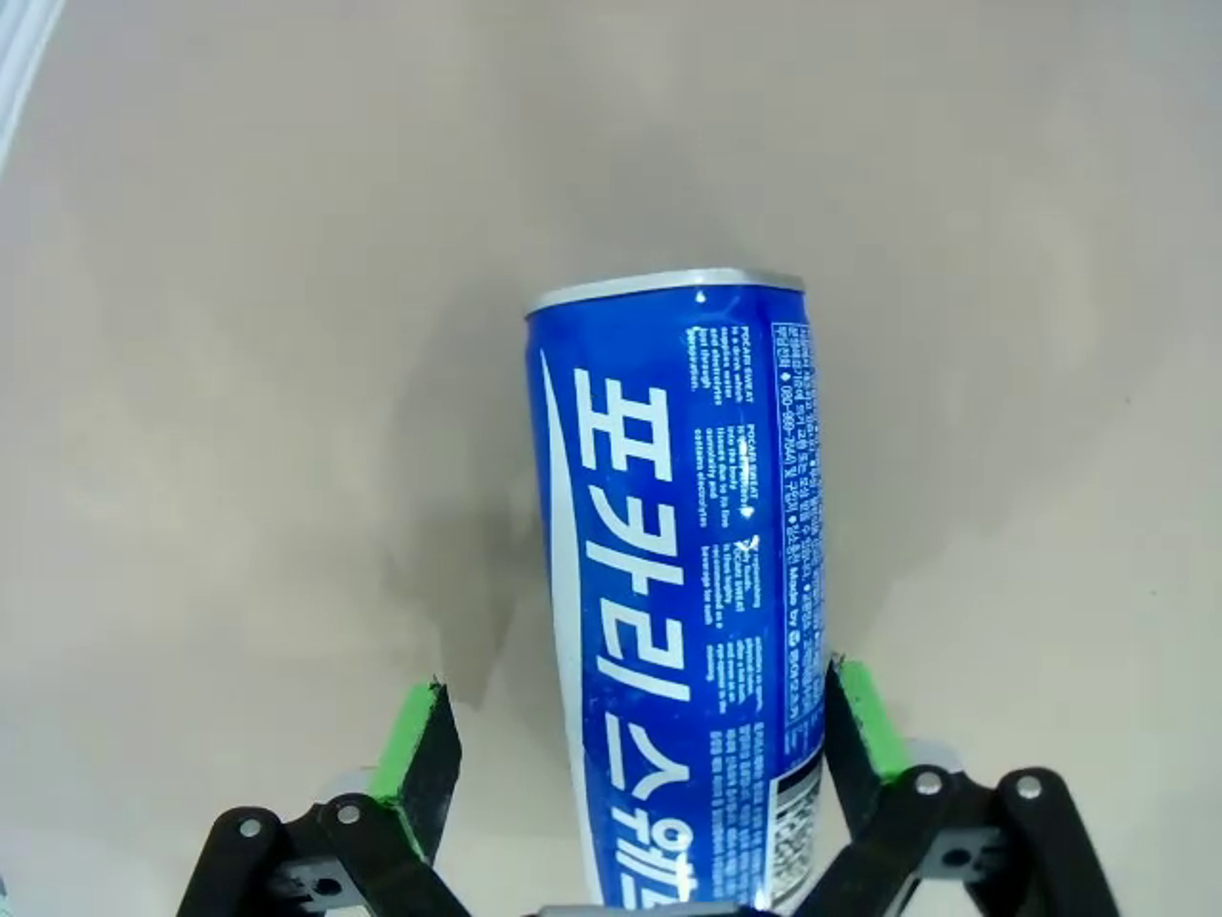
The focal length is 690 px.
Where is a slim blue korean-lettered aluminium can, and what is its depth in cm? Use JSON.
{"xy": [673, 381], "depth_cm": 10.2}
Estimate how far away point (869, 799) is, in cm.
9.8
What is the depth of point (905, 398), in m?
0.148
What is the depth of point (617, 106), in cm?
13.8
